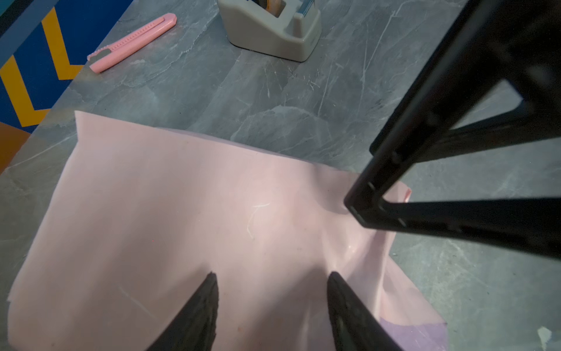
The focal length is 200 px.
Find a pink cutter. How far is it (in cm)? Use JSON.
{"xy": [123, 48], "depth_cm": 28.7}
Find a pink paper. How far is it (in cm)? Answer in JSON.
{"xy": [170, 206], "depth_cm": 11.6}
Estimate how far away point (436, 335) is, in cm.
14.4
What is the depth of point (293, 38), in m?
0.216
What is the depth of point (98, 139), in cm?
13.7
